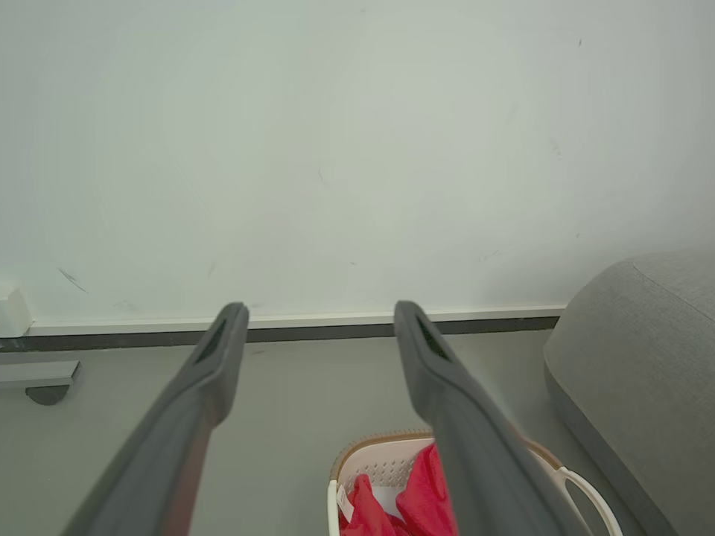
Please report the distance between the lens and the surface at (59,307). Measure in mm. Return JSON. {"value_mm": 664}
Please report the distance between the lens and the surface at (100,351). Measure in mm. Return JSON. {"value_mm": 720}
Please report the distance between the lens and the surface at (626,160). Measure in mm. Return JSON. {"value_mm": 775}
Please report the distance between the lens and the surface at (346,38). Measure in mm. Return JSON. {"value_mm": 560}
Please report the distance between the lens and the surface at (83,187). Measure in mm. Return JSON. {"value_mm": 569}
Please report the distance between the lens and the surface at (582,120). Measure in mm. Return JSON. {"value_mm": 710}
